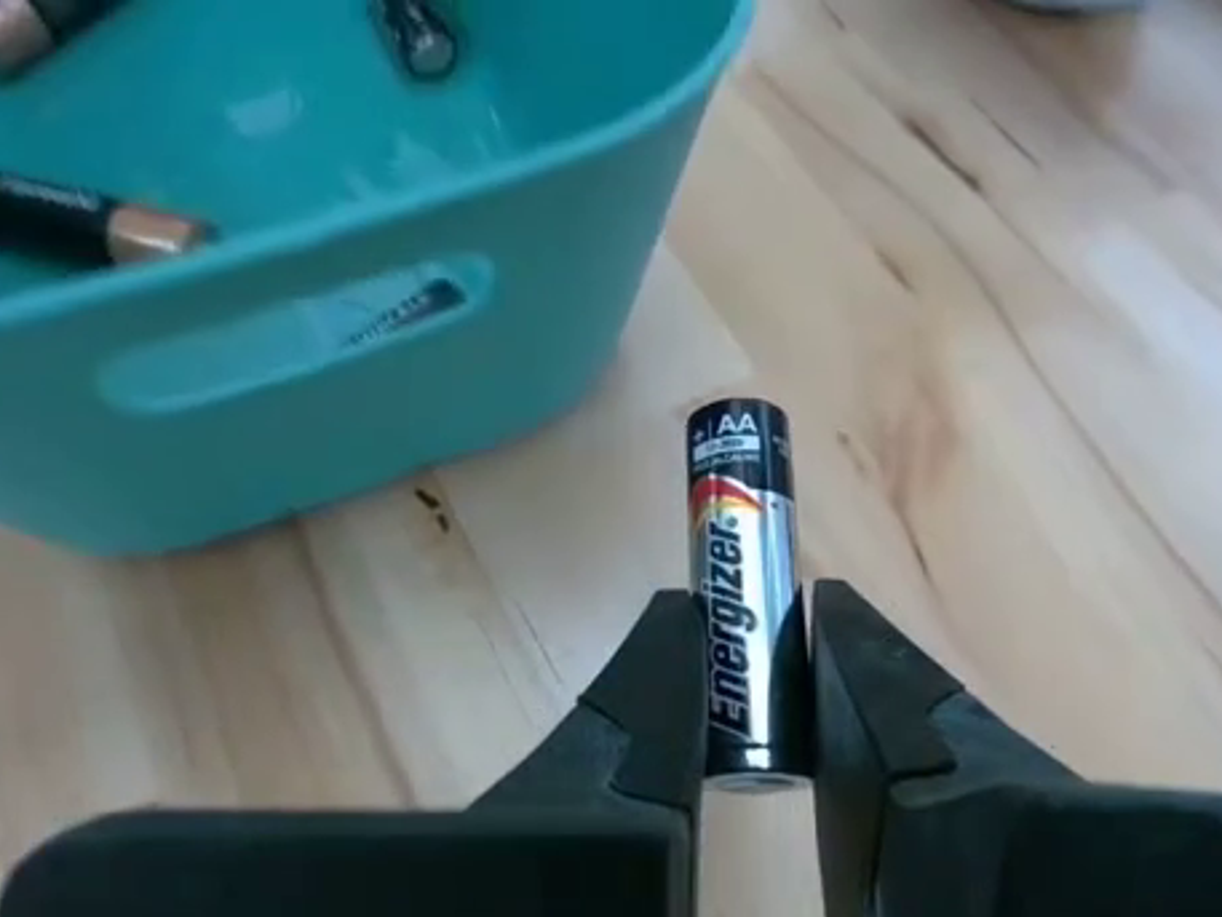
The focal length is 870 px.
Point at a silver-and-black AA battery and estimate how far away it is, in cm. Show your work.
Location: (744, 578)
Opposite edges: (699, 598), (800, 590)
Apparent span = sqrt((800 - 699)^2 + (598 - 590)^2) = 101 px
Actual span: about 1.2 cm
Distance = focal length * actual span / apparent span = 870 * 1.2 / 101 = 10.3 cm
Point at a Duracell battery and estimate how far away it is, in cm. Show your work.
Location: (49, 223)
Opposite edges: (77, 264), (93, 194)
Apparent span = sqrt((93 - 77)^2 + (264 - 194)^2) = 72 px
Actual span: about 1.4 cm
Distance = focal length * actual span / apparent span = 870 * 1.4 / 72 = 16.9 cm
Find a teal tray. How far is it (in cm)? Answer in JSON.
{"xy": [151, 405], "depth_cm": 10.5}
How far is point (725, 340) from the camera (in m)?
0.186
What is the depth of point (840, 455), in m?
0.174
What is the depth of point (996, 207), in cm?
21.0
